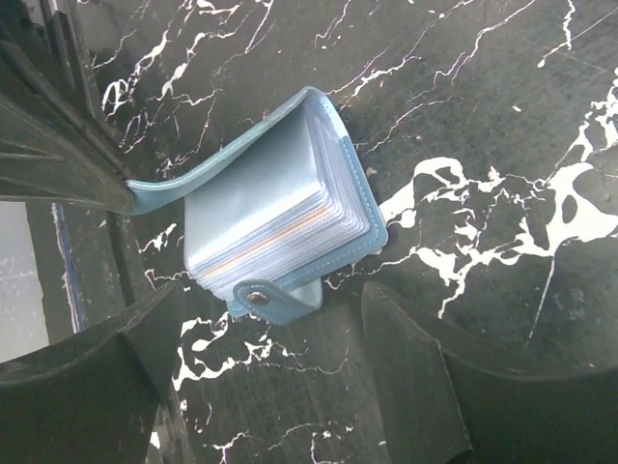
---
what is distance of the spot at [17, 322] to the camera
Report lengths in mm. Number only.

402

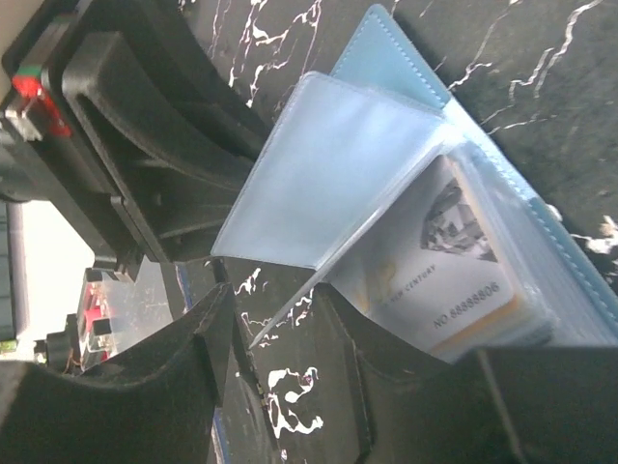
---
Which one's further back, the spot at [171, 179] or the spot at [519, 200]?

spot at [171, 179]

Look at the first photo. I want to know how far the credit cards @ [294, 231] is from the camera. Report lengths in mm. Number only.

174

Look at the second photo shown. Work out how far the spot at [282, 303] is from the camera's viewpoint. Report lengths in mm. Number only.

252

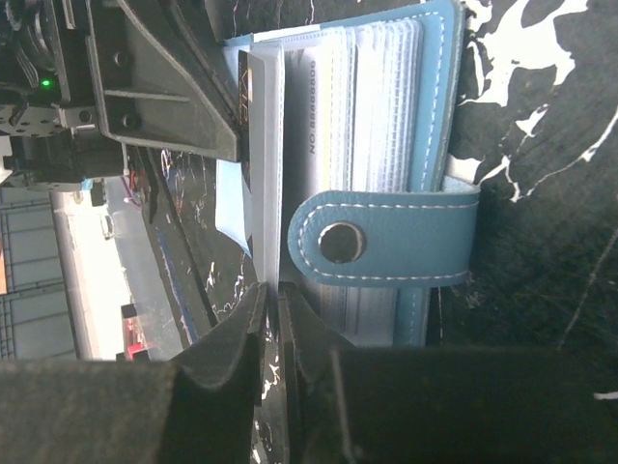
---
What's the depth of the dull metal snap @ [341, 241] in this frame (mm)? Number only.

91

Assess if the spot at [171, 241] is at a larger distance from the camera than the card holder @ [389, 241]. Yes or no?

yes

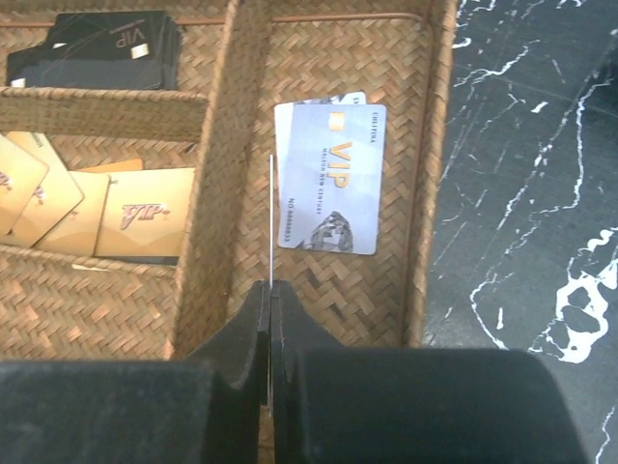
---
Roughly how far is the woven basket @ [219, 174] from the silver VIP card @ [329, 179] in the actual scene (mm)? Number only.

64

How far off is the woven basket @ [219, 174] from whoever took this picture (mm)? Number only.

205

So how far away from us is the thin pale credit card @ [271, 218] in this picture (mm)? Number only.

235

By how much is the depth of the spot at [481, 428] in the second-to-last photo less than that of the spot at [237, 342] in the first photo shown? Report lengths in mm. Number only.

209

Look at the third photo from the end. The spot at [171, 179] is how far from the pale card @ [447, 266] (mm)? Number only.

101

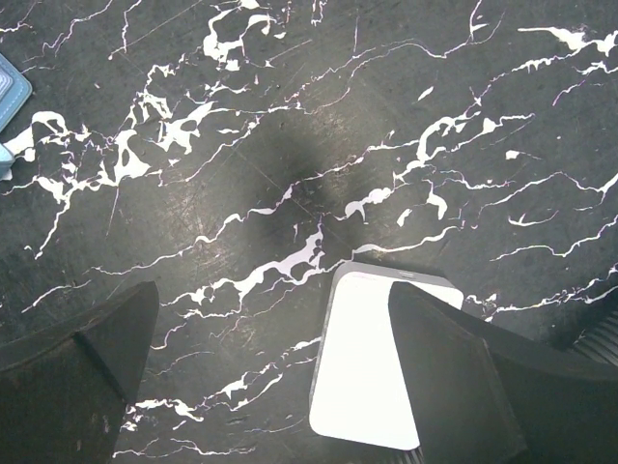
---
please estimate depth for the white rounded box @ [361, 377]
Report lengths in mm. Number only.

243

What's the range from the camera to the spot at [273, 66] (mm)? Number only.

232

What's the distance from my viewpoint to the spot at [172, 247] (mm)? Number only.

250

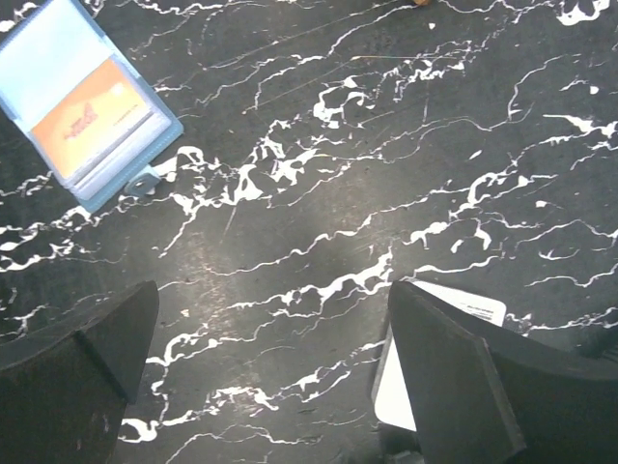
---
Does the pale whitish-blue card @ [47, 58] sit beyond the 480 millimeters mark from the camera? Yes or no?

no

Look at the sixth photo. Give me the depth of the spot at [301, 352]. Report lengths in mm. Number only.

323

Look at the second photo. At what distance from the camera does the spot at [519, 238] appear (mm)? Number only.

121

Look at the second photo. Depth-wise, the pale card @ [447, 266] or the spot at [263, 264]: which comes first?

pale card @ [447, 266]

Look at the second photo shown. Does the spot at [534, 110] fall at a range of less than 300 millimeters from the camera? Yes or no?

yes

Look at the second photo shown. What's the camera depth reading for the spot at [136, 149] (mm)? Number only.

134

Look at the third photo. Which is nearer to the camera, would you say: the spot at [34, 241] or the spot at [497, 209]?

spot at [497, 209]

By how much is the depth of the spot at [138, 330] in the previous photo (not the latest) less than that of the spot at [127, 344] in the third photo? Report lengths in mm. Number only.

787

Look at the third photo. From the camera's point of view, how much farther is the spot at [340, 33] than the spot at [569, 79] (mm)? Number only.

21

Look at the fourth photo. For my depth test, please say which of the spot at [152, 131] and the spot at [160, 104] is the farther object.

spot at [152, 131]

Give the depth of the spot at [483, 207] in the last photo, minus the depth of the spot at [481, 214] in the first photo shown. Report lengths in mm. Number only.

148

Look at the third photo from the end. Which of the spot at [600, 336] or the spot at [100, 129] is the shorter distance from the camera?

spot at [600, 336]

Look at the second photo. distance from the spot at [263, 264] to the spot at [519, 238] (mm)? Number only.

174

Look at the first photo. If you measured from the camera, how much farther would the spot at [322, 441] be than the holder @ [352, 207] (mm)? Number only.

31

